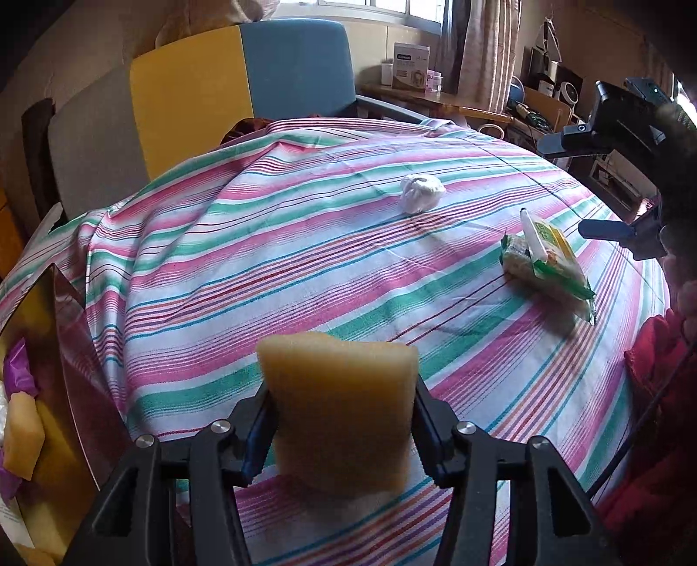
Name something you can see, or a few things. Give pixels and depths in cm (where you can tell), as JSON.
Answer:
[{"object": "white pen-like stick", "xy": [532, 235], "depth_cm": 17.1}, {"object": "yellow-brown rectangular foam sponge", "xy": [344, 405], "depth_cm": 8.7}, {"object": "open cardboard box", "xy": [65, 348]}]

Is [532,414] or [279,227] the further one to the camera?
[279,227]

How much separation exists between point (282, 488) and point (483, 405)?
0.377 feet

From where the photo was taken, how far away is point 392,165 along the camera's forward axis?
0.320m

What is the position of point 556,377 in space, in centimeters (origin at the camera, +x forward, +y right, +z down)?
(13.6, 14.7, 5.1)

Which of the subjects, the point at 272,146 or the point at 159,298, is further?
the point at 272,146

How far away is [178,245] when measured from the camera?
19.7 centimetres

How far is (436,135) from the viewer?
0.524 metres

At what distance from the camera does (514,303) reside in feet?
0.582

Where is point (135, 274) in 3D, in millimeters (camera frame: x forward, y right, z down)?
(177, -176, -26)

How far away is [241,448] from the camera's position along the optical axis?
6.9cm

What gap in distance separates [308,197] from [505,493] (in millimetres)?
294

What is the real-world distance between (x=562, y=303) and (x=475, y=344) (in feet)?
0.344

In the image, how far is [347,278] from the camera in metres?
0.190

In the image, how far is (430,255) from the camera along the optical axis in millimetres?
210

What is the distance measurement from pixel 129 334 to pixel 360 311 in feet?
0.526

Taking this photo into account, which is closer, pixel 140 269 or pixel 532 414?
pixel 532 414

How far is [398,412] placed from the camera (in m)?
0.086
